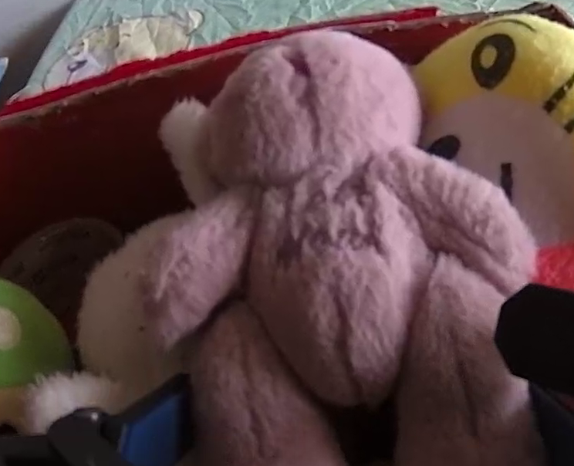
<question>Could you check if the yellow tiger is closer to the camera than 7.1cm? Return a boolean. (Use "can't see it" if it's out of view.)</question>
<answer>false</answer>
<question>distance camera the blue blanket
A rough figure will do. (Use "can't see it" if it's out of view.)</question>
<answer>can't see it</answer>
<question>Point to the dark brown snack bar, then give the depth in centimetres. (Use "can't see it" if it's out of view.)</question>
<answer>can't see it</answer>
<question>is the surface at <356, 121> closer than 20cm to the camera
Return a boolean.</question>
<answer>true</answer>
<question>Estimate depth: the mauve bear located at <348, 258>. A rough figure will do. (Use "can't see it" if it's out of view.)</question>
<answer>13cm</answer>
